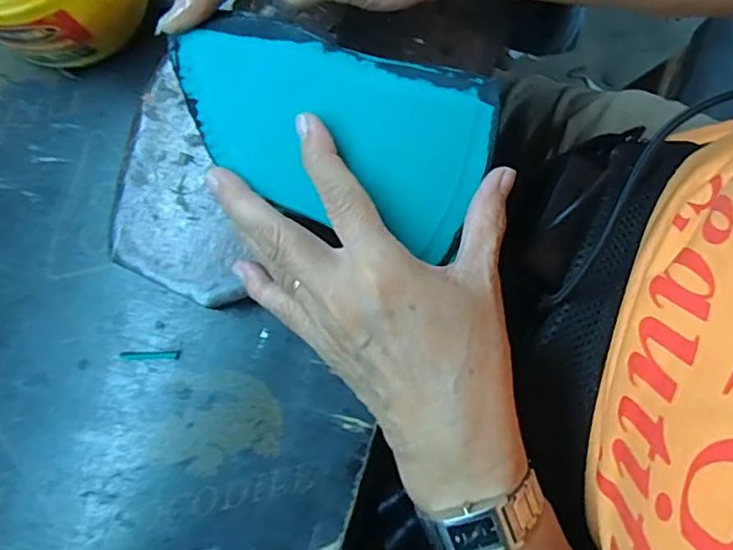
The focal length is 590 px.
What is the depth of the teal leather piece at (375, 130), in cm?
28.4
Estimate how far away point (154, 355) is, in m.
0.324
